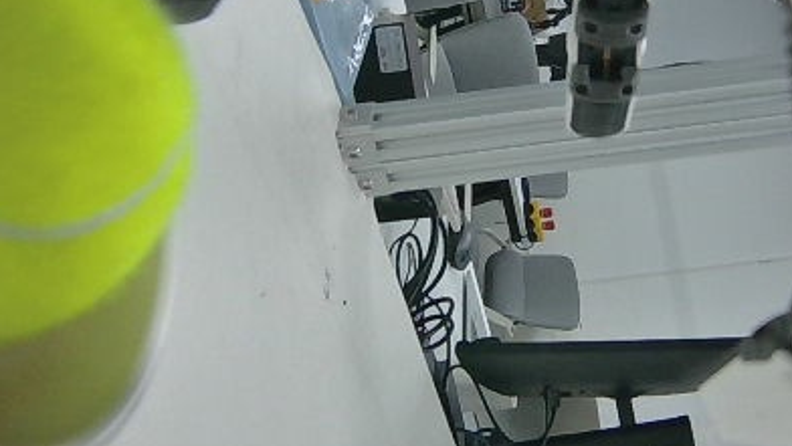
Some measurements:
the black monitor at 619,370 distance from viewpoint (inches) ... 36.4
